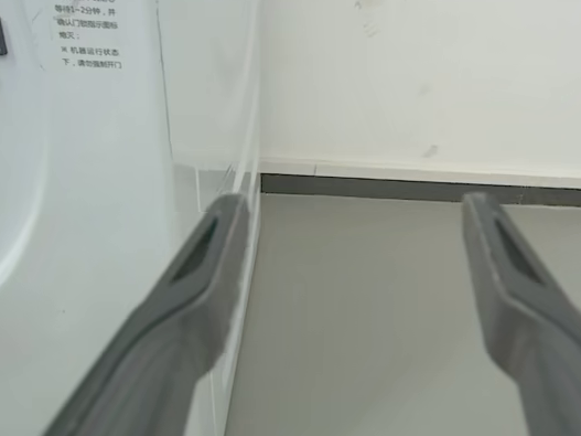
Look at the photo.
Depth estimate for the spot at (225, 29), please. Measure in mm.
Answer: about 483 mm
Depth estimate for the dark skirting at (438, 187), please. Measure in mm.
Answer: about 1009 mm
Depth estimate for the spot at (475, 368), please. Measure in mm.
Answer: about 714 mm
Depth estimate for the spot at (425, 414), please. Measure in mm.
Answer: about 664 mm
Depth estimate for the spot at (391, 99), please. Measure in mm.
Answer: about 926 mm
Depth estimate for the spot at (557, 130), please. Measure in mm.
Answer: about 921 mm
